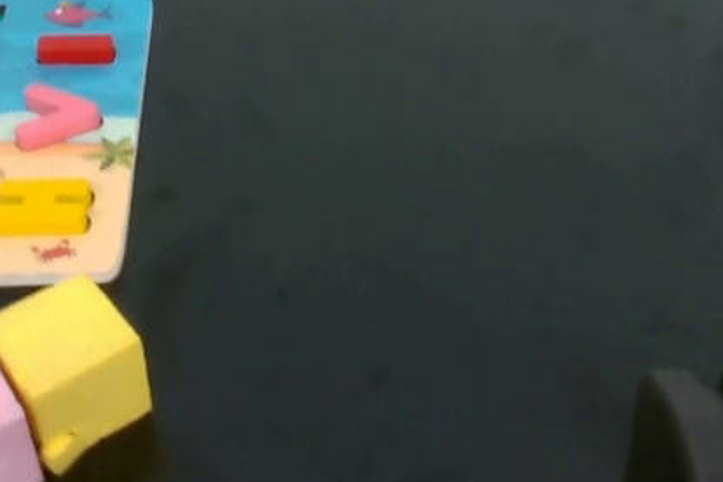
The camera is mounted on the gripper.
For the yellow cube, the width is 3.6 centimetres.
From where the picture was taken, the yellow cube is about 28.9 centimetres away.
